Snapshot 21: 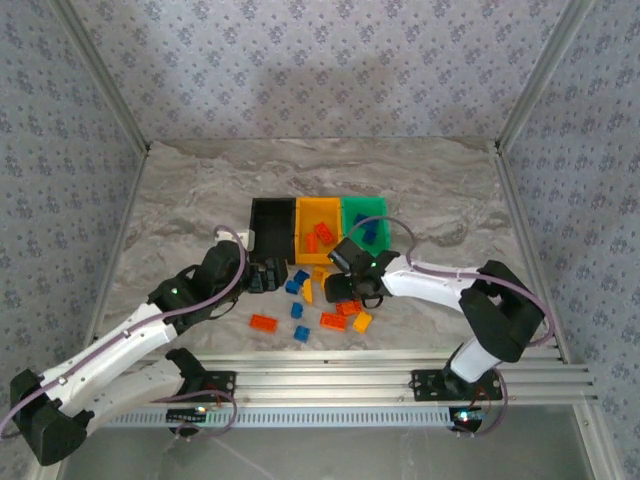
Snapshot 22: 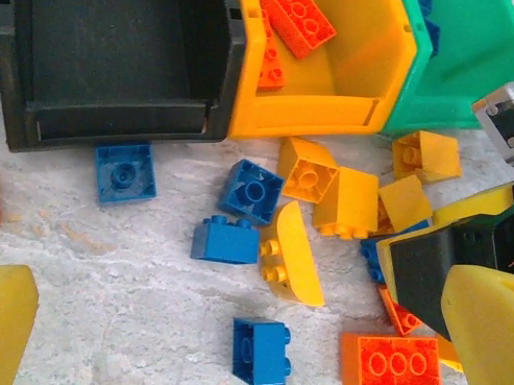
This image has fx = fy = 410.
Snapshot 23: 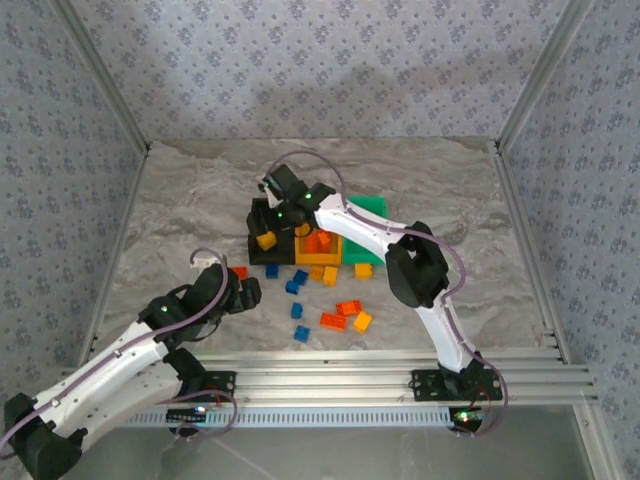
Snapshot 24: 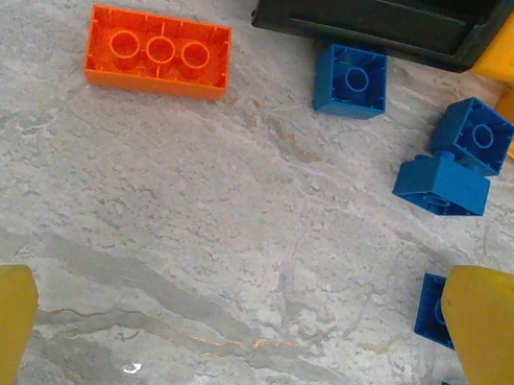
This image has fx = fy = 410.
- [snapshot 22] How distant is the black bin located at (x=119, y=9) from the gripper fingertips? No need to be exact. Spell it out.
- Two hundred thirty-eight millimetres
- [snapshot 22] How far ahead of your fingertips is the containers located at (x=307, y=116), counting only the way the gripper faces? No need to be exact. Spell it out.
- One hundred seventy-eight millimetres
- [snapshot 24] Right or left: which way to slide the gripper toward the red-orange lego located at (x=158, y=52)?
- Left
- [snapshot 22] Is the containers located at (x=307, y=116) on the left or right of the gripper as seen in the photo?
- Right
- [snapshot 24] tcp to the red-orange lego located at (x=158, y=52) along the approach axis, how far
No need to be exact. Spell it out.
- One hundred twenty-one millimetres
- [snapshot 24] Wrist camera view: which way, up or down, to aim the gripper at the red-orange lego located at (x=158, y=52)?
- Up
